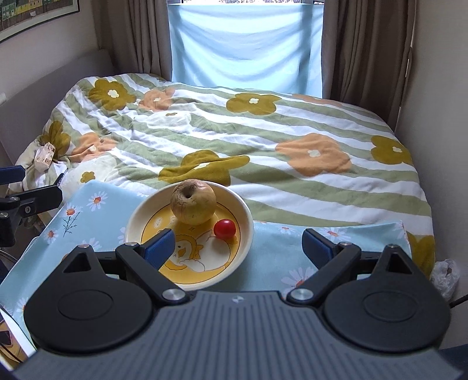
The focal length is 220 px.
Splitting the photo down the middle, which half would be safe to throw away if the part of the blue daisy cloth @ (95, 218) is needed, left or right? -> right
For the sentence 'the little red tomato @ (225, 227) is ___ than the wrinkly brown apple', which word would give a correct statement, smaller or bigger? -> smaller
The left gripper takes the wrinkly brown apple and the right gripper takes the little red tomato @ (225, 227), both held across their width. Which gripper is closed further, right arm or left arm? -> right arm
